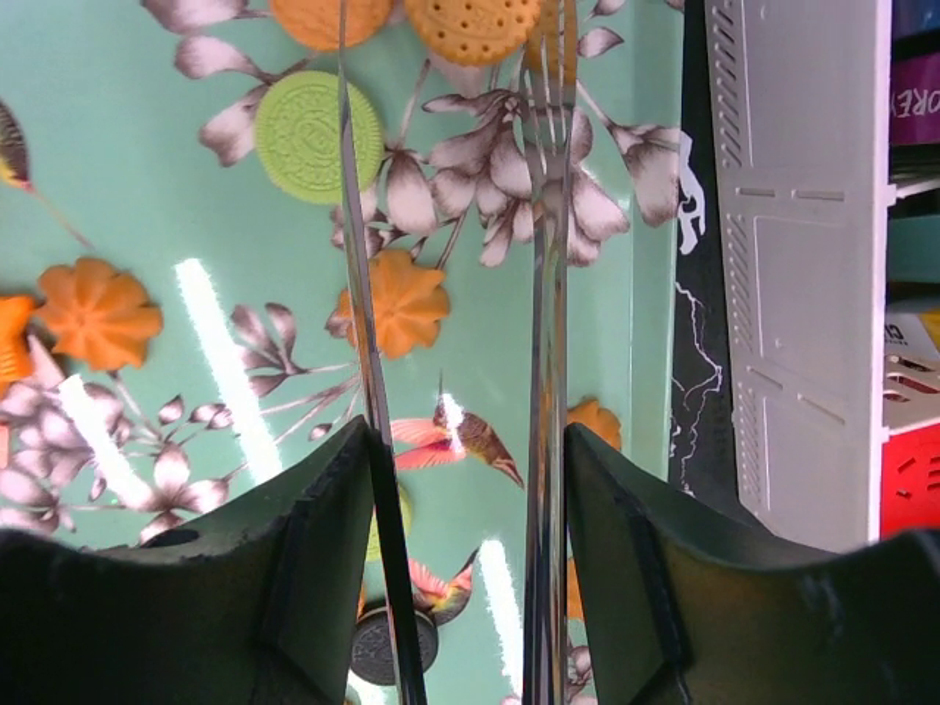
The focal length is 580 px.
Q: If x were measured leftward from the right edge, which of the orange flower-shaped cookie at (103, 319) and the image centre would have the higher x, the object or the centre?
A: the object
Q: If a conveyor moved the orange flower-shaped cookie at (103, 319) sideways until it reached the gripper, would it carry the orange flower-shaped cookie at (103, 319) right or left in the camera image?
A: right
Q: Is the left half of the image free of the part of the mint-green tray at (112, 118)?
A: no
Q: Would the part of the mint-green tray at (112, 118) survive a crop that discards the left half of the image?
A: no
